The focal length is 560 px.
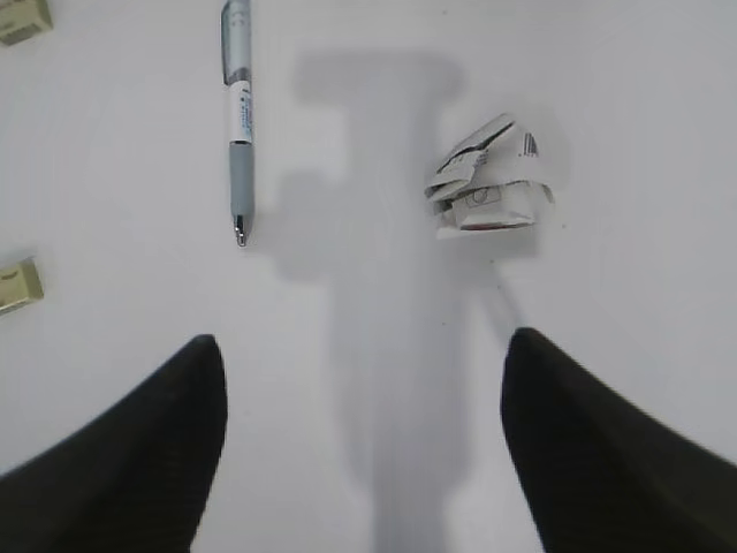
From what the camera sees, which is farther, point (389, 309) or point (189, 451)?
point (389, 309)

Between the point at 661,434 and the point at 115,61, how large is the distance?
1.046 feet

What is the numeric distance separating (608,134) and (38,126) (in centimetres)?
30.0

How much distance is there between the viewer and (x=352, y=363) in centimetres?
28.5

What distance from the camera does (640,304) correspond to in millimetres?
274

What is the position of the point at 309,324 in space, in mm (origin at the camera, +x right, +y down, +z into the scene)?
(-32, 35, 288)

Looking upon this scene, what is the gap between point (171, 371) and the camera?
0.10 m

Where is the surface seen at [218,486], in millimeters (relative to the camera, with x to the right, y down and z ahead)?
(-77, 117, 288)

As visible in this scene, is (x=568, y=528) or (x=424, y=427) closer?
(x=568, y=528)

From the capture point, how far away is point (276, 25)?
0.30 m

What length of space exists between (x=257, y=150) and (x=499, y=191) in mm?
126

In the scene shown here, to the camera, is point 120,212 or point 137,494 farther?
point 120,212

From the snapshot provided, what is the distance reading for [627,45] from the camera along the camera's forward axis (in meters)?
0.28

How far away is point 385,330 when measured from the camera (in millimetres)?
284

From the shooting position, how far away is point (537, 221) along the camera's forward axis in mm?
281

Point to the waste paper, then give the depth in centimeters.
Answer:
(489, 184), 27.3 centimeters

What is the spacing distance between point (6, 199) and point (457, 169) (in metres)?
0.24

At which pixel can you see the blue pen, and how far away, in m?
(237, 114), 0.291 m

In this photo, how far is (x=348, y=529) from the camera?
0.920 feet
